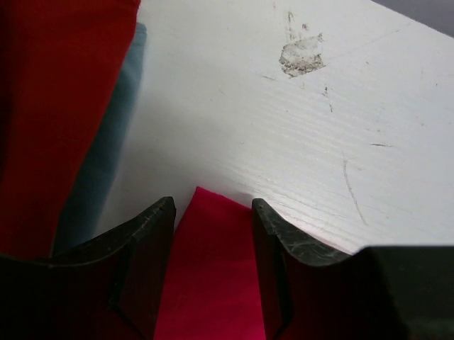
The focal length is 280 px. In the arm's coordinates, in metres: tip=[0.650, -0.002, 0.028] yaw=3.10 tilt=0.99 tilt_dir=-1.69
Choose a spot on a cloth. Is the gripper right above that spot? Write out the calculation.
Cloth: pixel (79, 216)
Going straight down, the gripper lands at: (210, 203)
Error right in the picture ≈ -0.069 m
Error up in the picture ≈ -0.007 m
Picture right, in the arm's axes = (cos(yaw), sin(yaw)) = (cos(3.10), sin(3.10)) = (-0.999, 0.042)
Picture up, in the arm's axes = (-sin(yaw), cos(yaw)) = (-0.042, -0.999)
Move = error right × picture right + error up × picture up = -0.069 × (-0.999, 0.042) + (-0.007) × (-0.042, -0.999) = (0.069, 0.004) m
Target = tip + move = (0.650, -0.002) + (0.069, 0.004) = (0.719, 0.002) m
Distance to move = √(0.069² + 0.004²) = 0.069 m
Lined up (within 0.02 m)? 0.069 ≥ 0.02, so no
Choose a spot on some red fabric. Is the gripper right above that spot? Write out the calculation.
Red fabric: pixel (64, 47)
Going straight down, the gripper lands at: (210, 203)
Error right in the picture ≈ -0.056 m
Error up in the picture ≈ 0.056 m
Picture right, in the arm's axes = (cos(yaw), sin(yaw)) = (cos(3.10), sin(3.10)) = (-0.999, 0.042)
Picture up, in the arm's axes = (-sin(yaw), cos(yaw)) = (-0.042, -0.999)
Move = error right × picture right + error up × picture up = -0.056 × (-0.999, 0.042) + 0.056 × (-0.042, -0.999) = (0.054, -0.058) m
Target = tip + move = (0.650, -0.002) + (0.054, -0.058) = (0.704, -0.060) m
Distance to move = √(0.054² + (-0.058)²) = 0.079 m
Lined up (within 0.02 m)? 0.079 ≥ 0.02, so no
